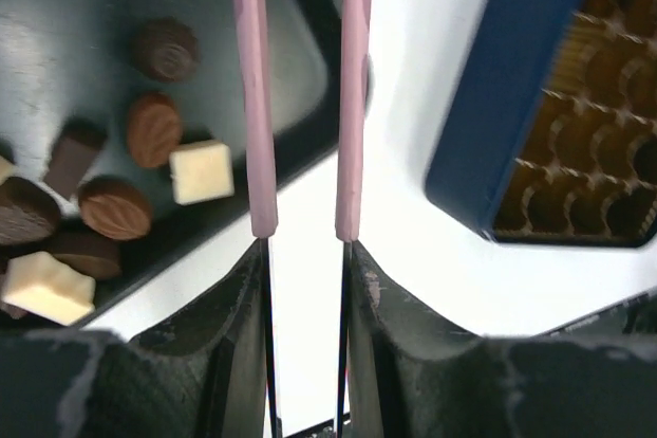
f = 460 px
the cream-white chocolate seen at (47,289)_width:
23 mm
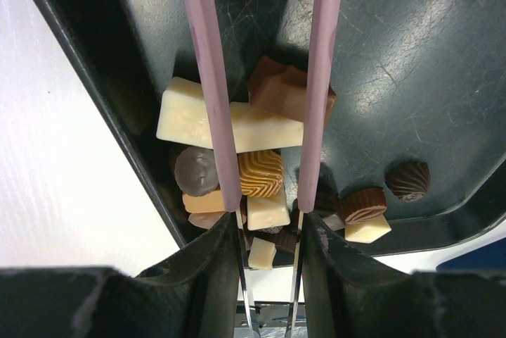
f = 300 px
the ribbed dark round seen at (407,177)_width:
27 mm
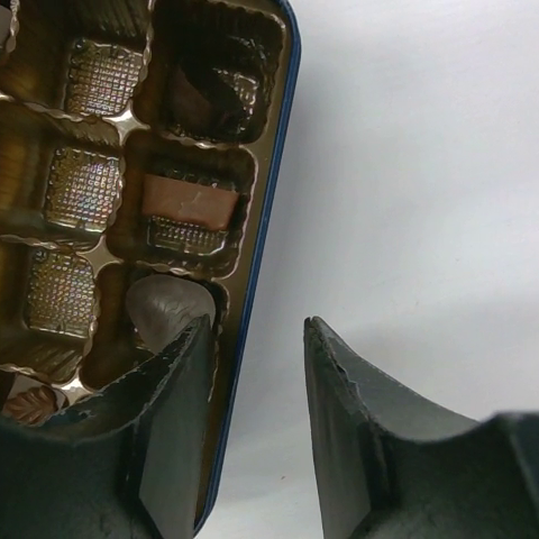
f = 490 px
the brown chocolate seen at (179,201)_width:
14 mm
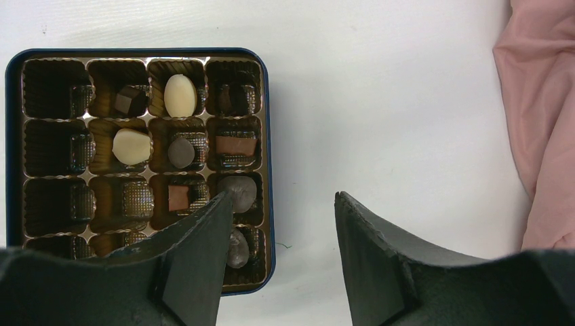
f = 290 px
the chocolate seen at (180,151)_width:
23 mm
